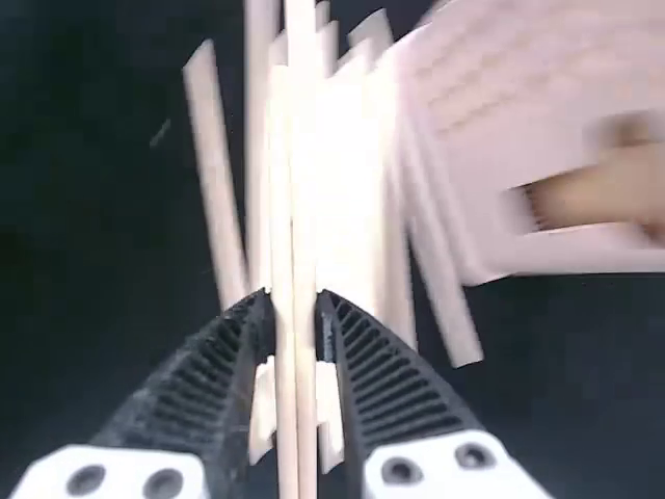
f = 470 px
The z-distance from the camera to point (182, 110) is 232 mm.
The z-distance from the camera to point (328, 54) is 258 mm.
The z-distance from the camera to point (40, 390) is 207 mm.
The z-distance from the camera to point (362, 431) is 86 mm.
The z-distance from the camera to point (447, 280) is 265 mm.
